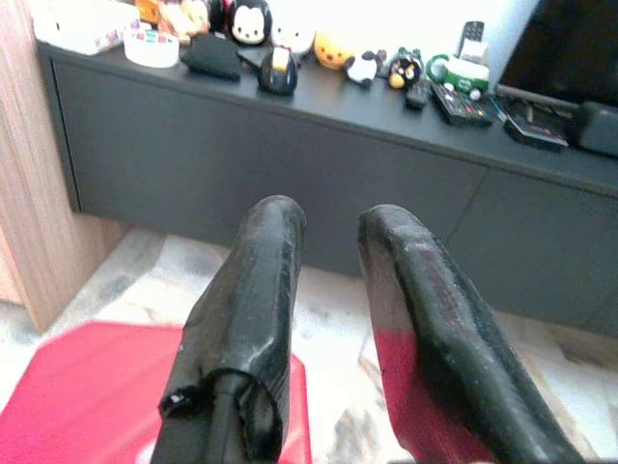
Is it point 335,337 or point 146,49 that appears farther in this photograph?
point 335,337

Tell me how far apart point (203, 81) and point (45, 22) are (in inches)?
10.20

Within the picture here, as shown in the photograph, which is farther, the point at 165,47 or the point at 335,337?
the point at 335,337

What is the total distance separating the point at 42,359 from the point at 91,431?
96mm

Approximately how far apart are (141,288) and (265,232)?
1.062 meters

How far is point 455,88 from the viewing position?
966mm

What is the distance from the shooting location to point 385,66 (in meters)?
0.976

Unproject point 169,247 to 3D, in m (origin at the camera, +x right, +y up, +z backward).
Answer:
(-0.409, -0.075, -1.175)

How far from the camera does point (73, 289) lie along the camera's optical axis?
942 mm

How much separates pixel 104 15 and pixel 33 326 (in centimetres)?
68.1

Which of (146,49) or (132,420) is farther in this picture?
(146,49)

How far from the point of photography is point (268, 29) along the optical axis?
0.915m

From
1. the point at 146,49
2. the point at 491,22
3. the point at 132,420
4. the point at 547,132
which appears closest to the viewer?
the point at 132,420

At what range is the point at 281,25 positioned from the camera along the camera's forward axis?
0.883 metres

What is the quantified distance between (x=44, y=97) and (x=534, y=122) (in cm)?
99.0

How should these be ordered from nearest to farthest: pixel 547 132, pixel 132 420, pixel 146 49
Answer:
pixel 132 420 < pixel 146 49 < pixel 547 132

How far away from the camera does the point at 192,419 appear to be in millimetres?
60

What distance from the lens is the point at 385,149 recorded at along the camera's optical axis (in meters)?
0.704

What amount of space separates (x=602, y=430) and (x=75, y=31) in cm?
144.3

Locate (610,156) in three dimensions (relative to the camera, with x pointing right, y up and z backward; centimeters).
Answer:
(65.6, 14.2, -83.3)

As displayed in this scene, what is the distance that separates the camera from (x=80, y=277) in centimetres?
95.9

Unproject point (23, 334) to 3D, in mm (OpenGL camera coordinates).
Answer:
(-623, -249, -866)

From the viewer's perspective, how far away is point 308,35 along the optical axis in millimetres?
899
